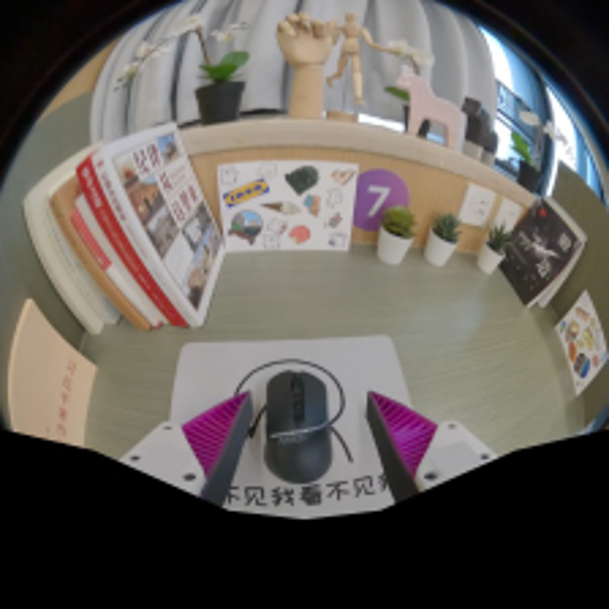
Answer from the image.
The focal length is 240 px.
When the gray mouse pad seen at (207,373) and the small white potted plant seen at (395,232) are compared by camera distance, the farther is the small white potted plant.
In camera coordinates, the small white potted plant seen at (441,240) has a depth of 0.35 m.
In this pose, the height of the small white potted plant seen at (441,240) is 0.09 m.
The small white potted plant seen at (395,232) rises 0.09 m from the table.
